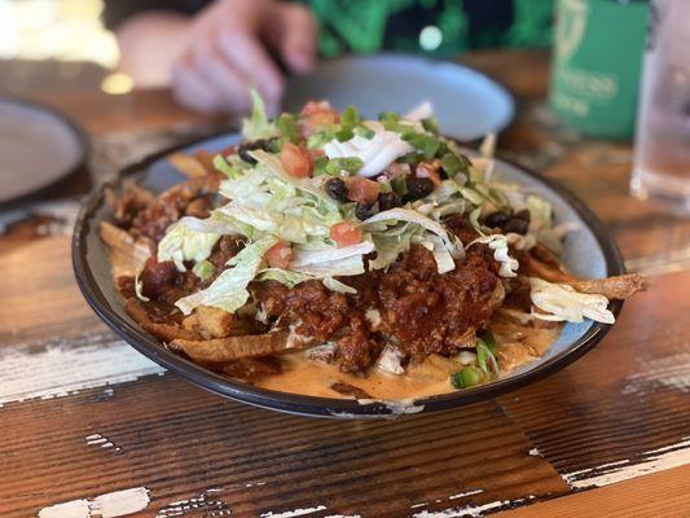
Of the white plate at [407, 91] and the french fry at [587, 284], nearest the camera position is the french fry.
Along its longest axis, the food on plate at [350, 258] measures 26.3 cm.
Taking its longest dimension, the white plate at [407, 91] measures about 16.8 cm.
